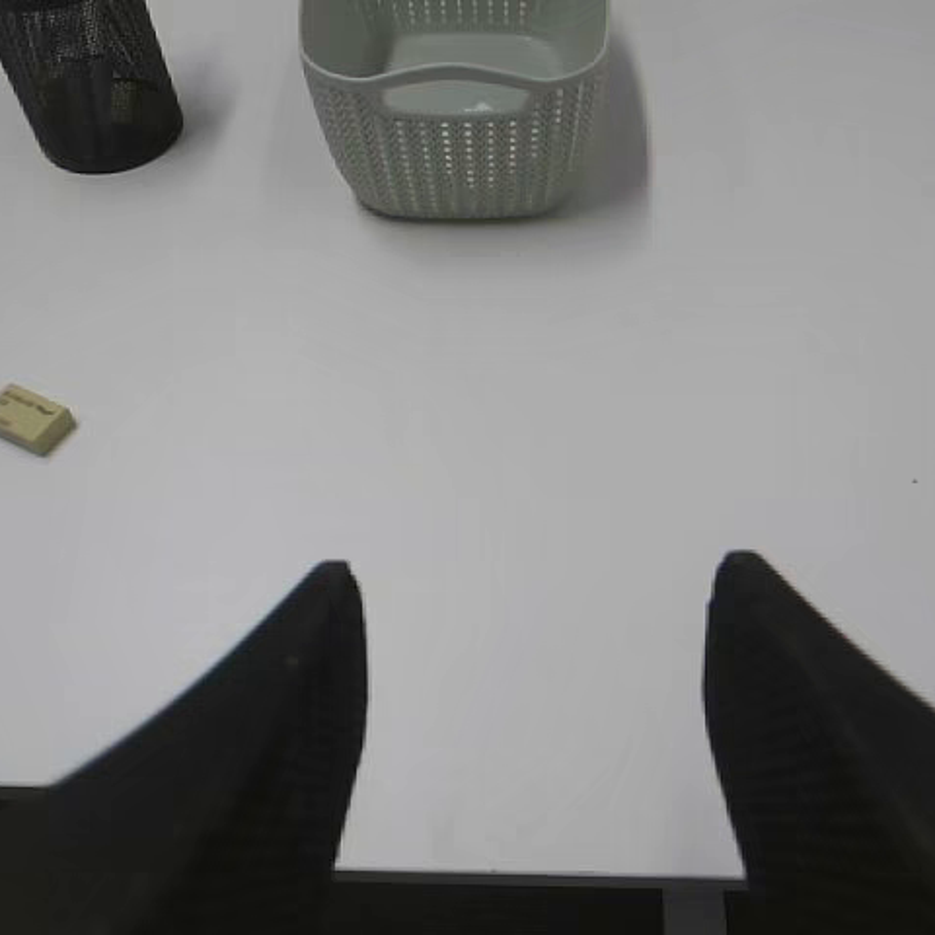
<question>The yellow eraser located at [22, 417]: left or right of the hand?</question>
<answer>Left for the yellow eraser located at [22, 417].</answer>
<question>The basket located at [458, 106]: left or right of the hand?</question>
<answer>Left for the basket located at [458, 106].</answer>
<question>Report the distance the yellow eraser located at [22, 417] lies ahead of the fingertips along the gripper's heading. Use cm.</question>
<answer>26.9 cm.</answer>
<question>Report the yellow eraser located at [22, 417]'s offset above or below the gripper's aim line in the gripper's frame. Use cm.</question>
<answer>Move the gripper 8.5 cm down.</answer>
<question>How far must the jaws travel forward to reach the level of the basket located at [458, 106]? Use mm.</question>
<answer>375 mm or so.</answer>
